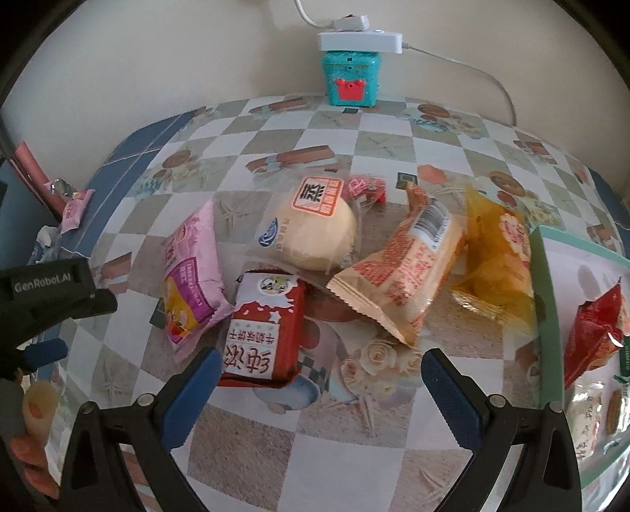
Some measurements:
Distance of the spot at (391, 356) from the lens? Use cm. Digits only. 13.6
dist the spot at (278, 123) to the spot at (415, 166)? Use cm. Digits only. 19.4
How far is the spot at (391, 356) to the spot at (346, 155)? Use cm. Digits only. 19.6
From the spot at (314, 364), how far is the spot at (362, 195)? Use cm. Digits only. 11.7
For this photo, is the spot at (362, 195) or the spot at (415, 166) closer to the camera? spot at (362, 195)
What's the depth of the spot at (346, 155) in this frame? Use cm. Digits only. 22.6
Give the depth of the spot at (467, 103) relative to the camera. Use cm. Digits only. 27.2
